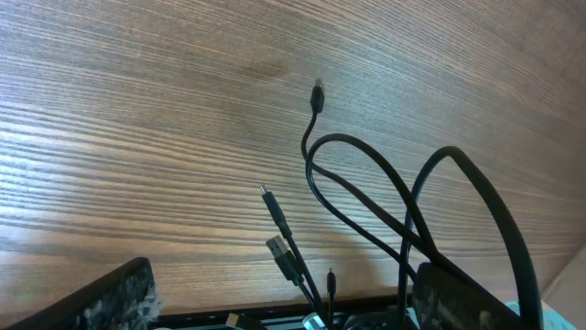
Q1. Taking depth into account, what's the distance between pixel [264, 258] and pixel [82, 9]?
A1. 29.4 centimetres

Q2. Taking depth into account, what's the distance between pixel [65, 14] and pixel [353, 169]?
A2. 28.6 centimetres

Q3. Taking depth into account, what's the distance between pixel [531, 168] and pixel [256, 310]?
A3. 45.8 centimetres

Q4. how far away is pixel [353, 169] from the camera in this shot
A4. 35.7 centimetres

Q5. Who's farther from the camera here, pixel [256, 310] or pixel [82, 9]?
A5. Pixel [256, 310]

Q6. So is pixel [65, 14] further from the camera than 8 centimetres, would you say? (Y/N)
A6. Y

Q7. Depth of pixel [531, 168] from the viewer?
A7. 48.5 centimetres

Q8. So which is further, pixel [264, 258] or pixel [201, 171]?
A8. Pixel [264, 258]

